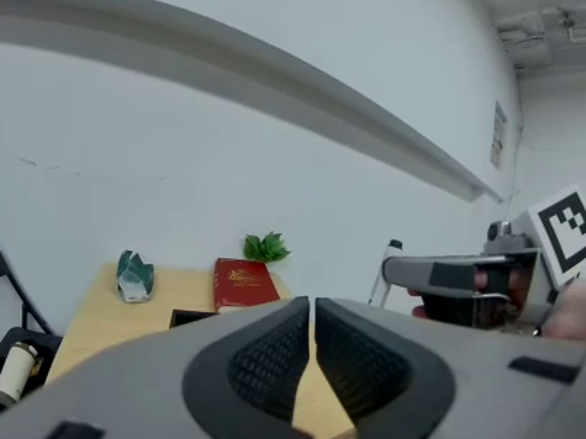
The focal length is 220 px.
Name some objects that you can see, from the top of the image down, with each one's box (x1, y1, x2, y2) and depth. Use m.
- green potted plant: [243, 232, 290, 264], 0.803 m
- red book: [214, 258, 280, 312], 0.617 m

